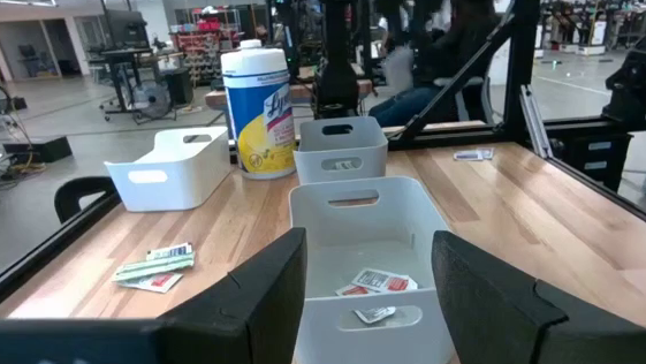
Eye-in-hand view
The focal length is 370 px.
The actual distance between the point at [120, 40] and the point at [435, 108] is close to 4.74 m.
The actual distance between the point at [192, 115] and the point at [555, 22] is close to 4.29 m.
The actual distance between the point at [491, 148] and the point at [36, 251] is close to 0.77 m.
In this image, the depth of the point at [36, 251] is roughly 0.50 m.
From the lens, the point at [183, 0] is about 4.39 m away.
Relative to the camera, the point at [192, 115] sits at a depth of 4.23 m.
Given the point at [435, 108] and the point at [555, 22], the farther one from the lens is the point at [555, 22].
